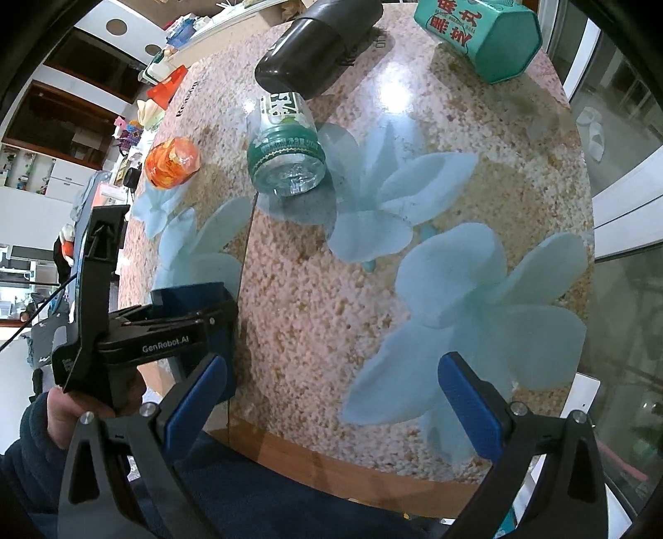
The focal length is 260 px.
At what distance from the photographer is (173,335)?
0.142 metres

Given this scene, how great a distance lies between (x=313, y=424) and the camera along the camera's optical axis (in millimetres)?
209

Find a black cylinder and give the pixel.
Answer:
(315, 40)

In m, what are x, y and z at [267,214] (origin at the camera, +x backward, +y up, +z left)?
(-0.235, 0.064, 0.065)

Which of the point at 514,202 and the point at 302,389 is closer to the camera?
the point at 514,202

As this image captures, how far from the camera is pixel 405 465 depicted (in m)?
0.178

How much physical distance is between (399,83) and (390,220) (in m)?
0.154

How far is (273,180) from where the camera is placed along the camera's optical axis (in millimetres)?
188

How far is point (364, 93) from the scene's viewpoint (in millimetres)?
206

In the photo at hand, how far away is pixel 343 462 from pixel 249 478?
10.6 centimetres

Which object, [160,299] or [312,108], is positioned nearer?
[160,299]

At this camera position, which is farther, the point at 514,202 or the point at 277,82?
the point at 277,82

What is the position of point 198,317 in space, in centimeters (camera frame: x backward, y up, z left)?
(-17.6, -2.8, 10.5)

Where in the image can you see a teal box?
[486, 38]

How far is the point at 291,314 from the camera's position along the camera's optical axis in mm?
221

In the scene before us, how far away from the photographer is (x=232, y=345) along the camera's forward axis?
0.785 feet

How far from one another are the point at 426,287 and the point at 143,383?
23.8cm

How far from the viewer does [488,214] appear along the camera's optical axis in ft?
0.551

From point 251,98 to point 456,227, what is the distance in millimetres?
295
